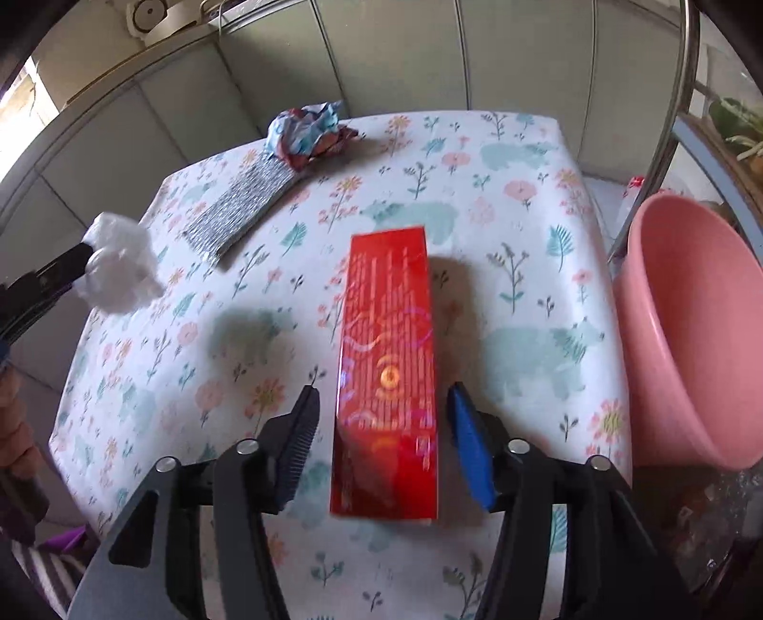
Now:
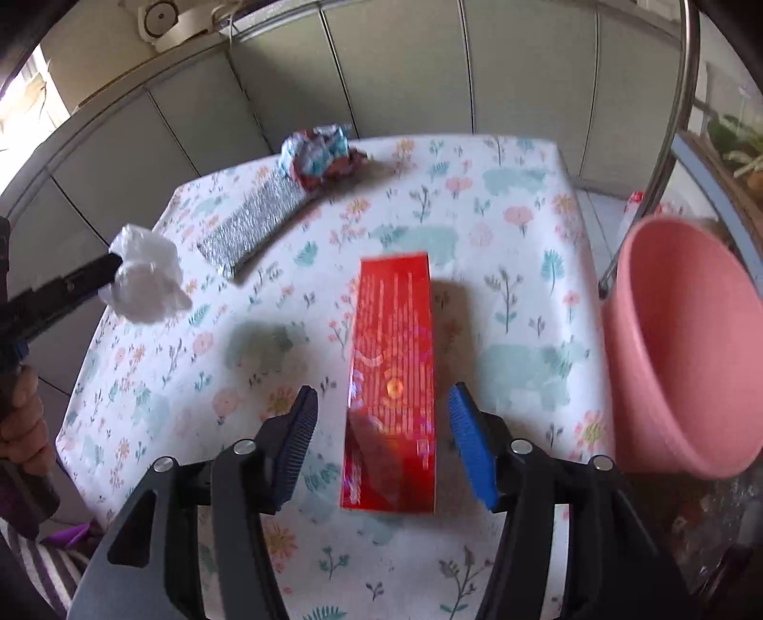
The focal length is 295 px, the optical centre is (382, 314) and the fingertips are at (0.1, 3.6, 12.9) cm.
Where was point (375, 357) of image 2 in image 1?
[367, 342]
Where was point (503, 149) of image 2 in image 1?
[502, 125]
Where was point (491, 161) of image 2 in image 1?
[490, 136]
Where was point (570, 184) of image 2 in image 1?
[574, 160]
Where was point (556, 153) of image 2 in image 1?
[557, 129]
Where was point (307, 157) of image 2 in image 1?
[294, 135]
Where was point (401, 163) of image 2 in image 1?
[394, 140]
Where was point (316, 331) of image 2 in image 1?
[304, 316]
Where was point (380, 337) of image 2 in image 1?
[373, 320]
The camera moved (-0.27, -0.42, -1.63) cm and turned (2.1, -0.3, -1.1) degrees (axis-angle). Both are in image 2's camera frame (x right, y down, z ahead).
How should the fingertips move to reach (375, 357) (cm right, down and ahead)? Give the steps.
Same point in image 1: (367, 342)
Lens distortion: small
Without the rotation = (367, 342) rotated by (-2.1, 0.3, 1.1) degrees = (368, 353)
Disparity in x = 368 - 375 = -7 px, too small to triangulate
Estimated depth ~ 13.8 cm
Right of the camera = (x - centre x) * depth / focal length = (375 - 382) * 13.8 / 295 = -0.3 cm
Down from the camera = (y - centre y) * depth / focal length = (357 - 314) * 13.8 / 295 = 2.0 cm
From the fingertips = (right, down, depth) - fingertips = (-0.3, 2.0, 13.8) - (0.1, 3.6, 12.9) = (-0.4, -1.6, 0.9) cm
If I closed now, would that point be between the fingertips? maybe
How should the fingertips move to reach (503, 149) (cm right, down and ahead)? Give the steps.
Same point in image 1: (502, 125)
Lens distortion: too large to triangulate
Estimated depth ~ 23.2 cm
Right of the camera ~ 11.5 cm
Down from the camera ~ -15.7 cm
From the fingertips = (right, down, depth) - fingertips = (11.5, -15.7, 23.2) - (0.1, 3.6, 12.9) = (11.4, -19.3, 10.3) cm
If I closed now, would that point be between the fingertips? no
